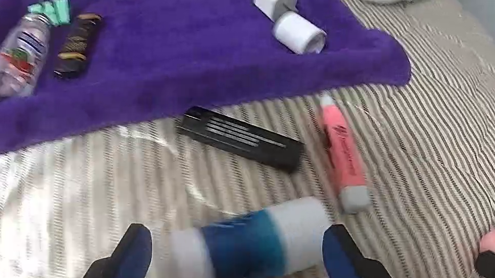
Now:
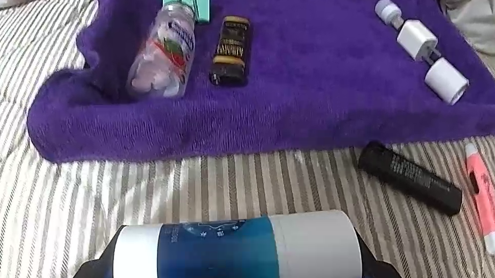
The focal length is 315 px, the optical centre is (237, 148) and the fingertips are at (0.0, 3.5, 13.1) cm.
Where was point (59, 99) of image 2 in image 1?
out of view
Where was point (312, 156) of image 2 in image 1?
[135, 129]
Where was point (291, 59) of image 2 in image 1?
[133, 43]
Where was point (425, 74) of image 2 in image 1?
[274, 30]
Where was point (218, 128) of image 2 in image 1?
[42, 116]
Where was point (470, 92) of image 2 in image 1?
[335, 41]
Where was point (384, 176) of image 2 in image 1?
[204, 138]
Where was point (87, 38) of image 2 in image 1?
out of view
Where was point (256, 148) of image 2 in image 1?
[81, 129]
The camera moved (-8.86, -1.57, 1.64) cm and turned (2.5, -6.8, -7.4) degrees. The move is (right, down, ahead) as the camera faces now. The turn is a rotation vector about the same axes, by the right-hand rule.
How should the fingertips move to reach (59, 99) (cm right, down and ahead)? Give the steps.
Same point in image 1: out of view, so can't triangulate
Estimated depth ~ 15.2 cm
Right of the camera ~ -9.8 cm
Down from the camera ~ -2.7 cm
Offset = (right, down, depth) - fingertips = (-9.8, -2.7, 15.2) - (0.0, 3.5, 13.1) = (-9.8, -6.2, 2.1) cm
Is that point where the fingertips would close? no
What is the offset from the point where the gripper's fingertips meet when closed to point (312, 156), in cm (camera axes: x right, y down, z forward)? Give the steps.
Same point in image 1: (135, 129)
Lens distortion: small
With the camera's turn undone = (135, 129) rotated by (-2.5, 6.8, 7.4) degrees = (177, 133)
Parallax in x = 177 - 312 = -135 px
Pixels from centre = 177 - 237 = -60 px
Depth = (focal length * move right - pixels from centre * move ahead) / parallax = (315 * (-8.86) - (-60) * 1.64) / (-135) = (-2790.9 - (-98.4)) / (-135) = -2692.5 / (-135) = 19.9 cm
Right of the camera ~ 4.9 cm
Down from the camera ~ 0.5 cm
Offset = (right, down, depth) - fingertips = (4.9, 0.5, 19.9) - (0.0, 3.5, 13.1) = (4.9, -3.0, 6.8) cm
Is that point where the fingertips would close? no
